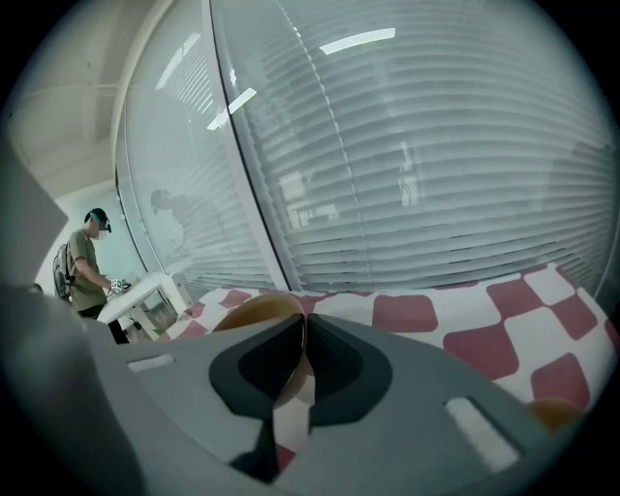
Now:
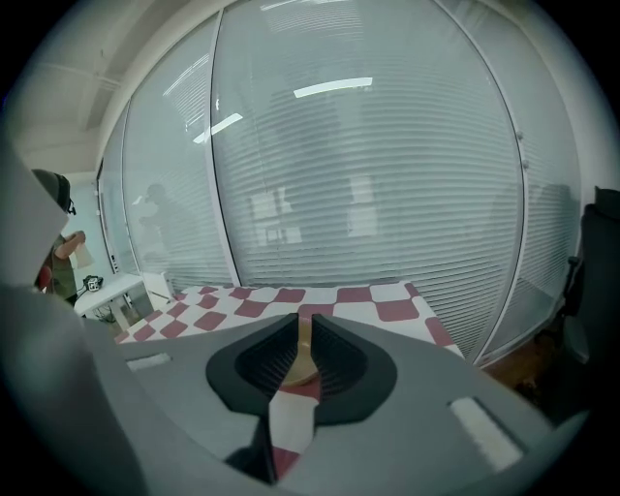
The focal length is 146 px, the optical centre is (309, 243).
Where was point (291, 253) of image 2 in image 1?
[395, 222]
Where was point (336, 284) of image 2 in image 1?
[472, 277]
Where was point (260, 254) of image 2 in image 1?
[324, 230]
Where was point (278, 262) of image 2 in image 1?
[364, 242]
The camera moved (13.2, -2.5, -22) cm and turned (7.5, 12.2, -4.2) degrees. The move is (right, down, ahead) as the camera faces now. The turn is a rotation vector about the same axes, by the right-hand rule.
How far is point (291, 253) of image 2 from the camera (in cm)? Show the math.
In image 1: (395, 222)
Lens distortion: too large to triangulate
Estimated depth ≈ 43.0 cm
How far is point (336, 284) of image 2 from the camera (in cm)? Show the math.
In image 1: (472, 277)
Lens distortion: too large to triangulate
Estimated depth ≈ 41.4 cm
